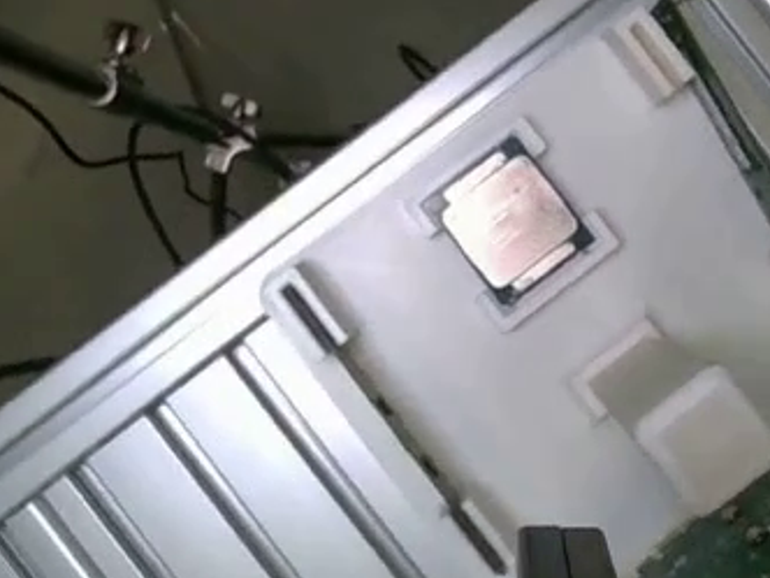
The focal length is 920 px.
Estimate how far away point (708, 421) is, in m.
0.222
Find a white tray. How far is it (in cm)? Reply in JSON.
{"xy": [664, 228], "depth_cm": 36.7}
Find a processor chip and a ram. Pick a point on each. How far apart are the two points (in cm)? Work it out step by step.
Processor chip: at (511, 224), depth ≈ 35.2 cm
Ram: at (386, 425), depth ≈ 34.1 cm
Offset in the image plane ≈ 8.9 cm
Depth offset = 35.2 - 34.1 = 1.1 cm
Straight-line distance = sqrt(offset in the image plane^2 + depth offset^2) = sqrt(8.9^2 + 1.1^2) = 9.0 cm
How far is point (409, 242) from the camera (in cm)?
36.4
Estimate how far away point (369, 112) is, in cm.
122.2
